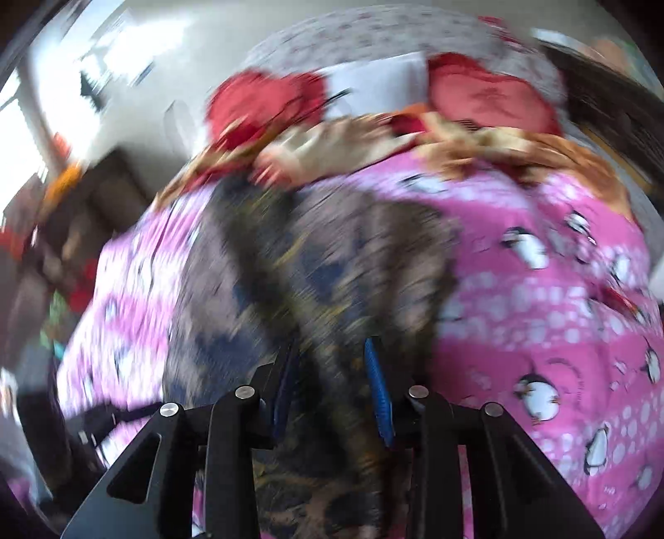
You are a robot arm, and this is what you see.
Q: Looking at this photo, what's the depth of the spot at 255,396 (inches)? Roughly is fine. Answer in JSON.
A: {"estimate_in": 3}
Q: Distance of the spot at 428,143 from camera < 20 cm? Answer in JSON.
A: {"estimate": false}
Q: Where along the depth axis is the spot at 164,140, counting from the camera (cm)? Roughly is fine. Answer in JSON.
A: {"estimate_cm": 111}
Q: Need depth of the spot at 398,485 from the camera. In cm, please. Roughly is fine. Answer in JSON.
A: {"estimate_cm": 11}
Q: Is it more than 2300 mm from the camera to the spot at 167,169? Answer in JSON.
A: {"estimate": false}
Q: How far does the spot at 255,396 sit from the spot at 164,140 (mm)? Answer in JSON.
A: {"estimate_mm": 1669}
